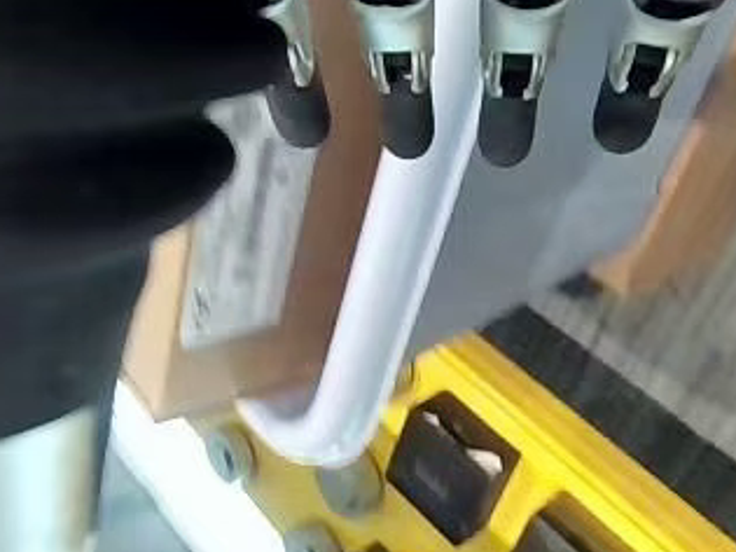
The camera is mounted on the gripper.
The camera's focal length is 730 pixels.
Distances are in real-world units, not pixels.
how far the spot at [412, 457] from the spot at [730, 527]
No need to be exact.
About 36 cm
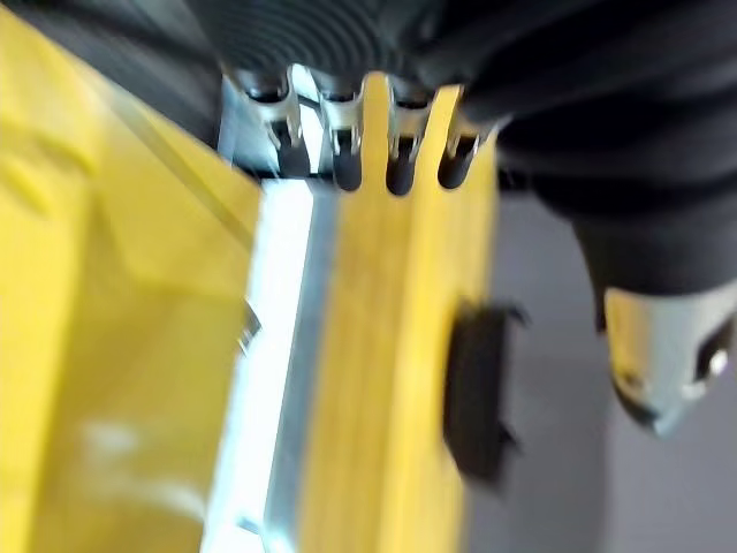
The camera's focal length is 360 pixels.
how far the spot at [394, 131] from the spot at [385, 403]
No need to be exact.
About 15 cm
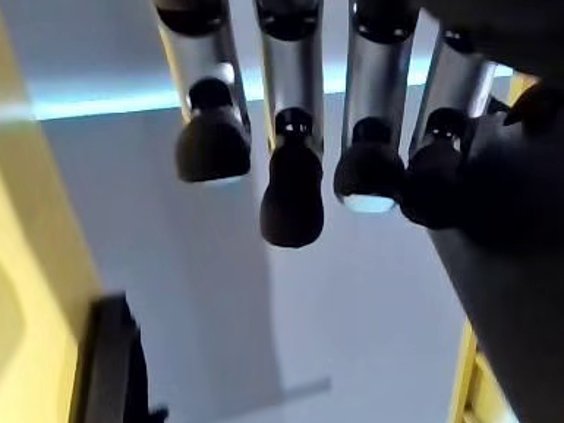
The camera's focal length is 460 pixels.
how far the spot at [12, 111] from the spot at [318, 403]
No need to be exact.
About 101 cm
